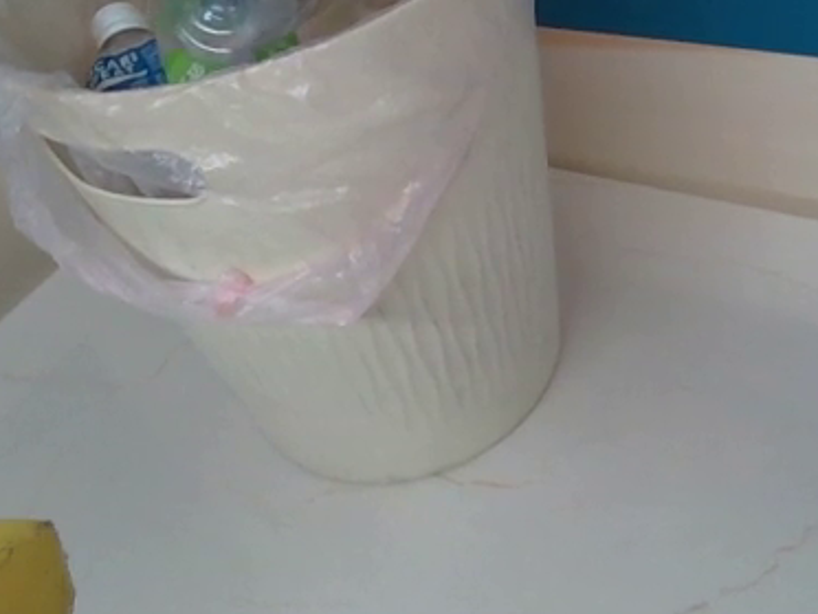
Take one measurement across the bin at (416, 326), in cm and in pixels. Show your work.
Physical size ~ 24.7 cm
Edge pixels: (17, 220), (542, 135)
Size in the image = sqrt((542 - 17)**2 + (220 - 135)**2) = 532 px
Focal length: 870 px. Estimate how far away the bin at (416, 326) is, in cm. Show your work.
Distance = focal length * physical size / size in the image = 870 * 24.7 / 532 = 40.4 cm
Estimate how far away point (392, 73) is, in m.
0.328
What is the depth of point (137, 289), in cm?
38.5
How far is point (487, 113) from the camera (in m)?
0.379
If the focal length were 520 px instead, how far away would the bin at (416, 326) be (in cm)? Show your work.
Distance = focal length * physical size / size in the image = 520 * 24.7 / 532 = 24.1 cm
